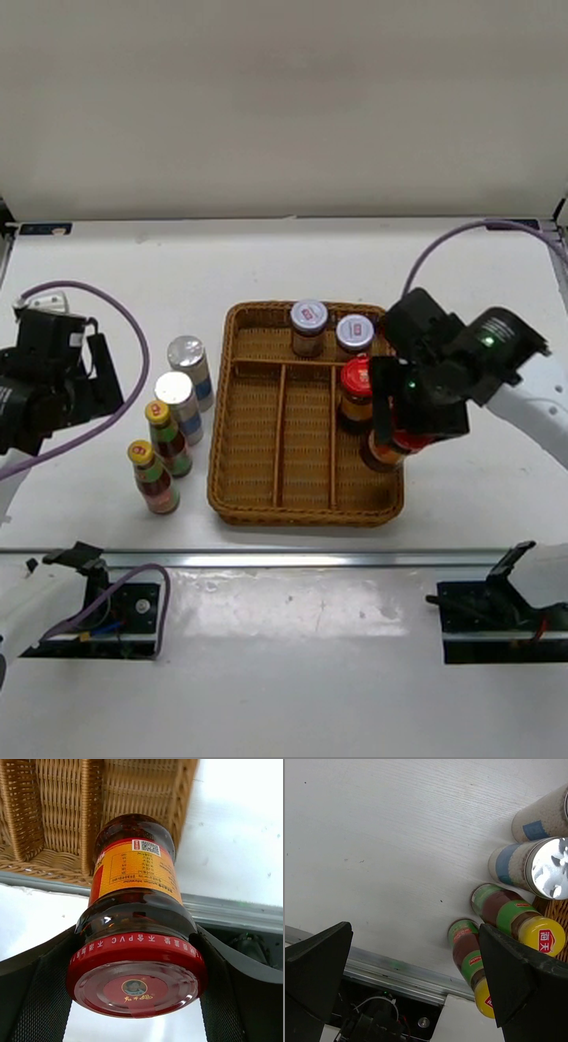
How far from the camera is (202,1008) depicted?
0.384 ft

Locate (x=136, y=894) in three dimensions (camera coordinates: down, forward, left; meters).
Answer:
(-0.003, 0.116, 0.002)

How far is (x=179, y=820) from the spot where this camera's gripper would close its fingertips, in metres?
0.141

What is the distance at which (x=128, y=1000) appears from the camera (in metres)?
0.109

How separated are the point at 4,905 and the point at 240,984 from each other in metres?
0.439

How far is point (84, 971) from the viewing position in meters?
0.092

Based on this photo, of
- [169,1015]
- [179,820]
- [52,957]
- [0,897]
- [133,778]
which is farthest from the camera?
[169,1015]

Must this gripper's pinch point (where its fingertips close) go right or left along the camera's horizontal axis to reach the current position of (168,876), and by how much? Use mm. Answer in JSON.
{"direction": "right", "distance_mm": 19}

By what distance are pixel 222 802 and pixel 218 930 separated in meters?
0.198

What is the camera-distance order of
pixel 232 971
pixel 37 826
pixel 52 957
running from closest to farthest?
pixel 232 971
pixel 52 957
pixel 37 826

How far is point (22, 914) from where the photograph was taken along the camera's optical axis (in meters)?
0.418

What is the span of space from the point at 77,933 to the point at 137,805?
0.209m

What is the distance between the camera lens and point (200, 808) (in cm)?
28.5

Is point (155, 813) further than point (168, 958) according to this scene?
Yes

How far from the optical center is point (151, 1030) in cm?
59.2

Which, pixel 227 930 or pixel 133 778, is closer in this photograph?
pixel 133 778

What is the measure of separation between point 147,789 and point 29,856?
17.4 centimetres

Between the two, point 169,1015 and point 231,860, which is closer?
point 231,860

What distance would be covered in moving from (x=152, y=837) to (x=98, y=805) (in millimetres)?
134

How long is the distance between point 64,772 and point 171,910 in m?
0.253

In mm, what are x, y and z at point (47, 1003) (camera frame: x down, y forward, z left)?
(43, 96, 39)

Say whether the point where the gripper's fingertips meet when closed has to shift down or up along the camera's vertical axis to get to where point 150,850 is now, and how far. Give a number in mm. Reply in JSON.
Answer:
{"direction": "up", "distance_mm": 52}

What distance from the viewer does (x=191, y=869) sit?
1.087 ft

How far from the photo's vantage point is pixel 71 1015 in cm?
60.1

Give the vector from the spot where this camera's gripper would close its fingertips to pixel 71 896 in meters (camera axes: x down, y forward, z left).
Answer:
(-0.026, 0.232, 0.112)

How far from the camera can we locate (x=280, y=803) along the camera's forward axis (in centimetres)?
26.9

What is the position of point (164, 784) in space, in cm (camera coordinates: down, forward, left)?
(-13.5, 26.9, -2.7)
